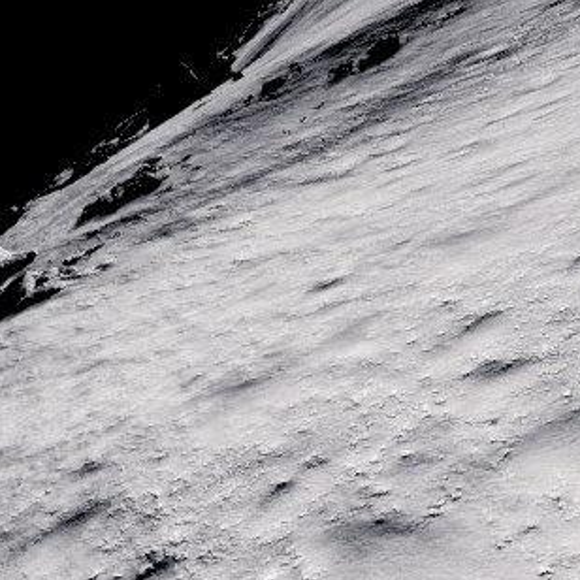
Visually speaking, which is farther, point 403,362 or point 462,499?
point 403,362

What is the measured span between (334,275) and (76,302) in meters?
11.3

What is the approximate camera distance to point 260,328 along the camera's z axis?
10.3 meters

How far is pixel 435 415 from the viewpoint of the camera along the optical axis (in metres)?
5.61

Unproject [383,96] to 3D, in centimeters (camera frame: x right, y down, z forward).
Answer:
(416, -860, 2624)

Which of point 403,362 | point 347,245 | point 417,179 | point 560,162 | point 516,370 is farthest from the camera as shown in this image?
point 417,179

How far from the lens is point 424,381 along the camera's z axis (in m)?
6.21

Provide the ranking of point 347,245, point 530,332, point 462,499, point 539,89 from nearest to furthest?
point 462,499 → point 530,332 → point 347,245 → point 539,89

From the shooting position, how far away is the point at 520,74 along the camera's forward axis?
63.2 ft

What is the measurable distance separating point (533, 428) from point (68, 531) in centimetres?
556

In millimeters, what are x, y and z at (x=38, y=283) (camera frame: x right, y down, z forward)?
(-9538, -314, 23112)

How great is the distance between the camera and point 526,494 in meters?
4.24

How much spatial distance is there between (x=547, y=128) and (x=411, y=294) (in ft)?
21.7

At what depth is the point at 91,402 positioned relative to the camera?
11.2 metres

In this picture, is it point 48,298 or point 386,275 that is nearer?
point 386,275

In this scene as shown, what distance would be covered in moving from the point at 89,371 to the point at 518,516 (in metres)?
10.6

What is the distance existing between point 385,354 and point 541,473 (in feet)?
9.86

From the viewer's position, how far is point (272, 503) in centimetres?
574

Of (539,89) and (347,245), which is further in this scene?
(539,89)

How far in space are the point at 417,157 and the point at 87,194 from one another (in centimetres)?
2923

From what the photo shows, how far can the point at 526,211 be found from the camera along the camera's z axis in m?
9.15

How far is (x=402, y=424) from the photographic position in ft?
18.9

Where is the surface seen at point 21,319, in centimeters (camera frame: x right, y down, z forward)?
(-893, 92, 2033)
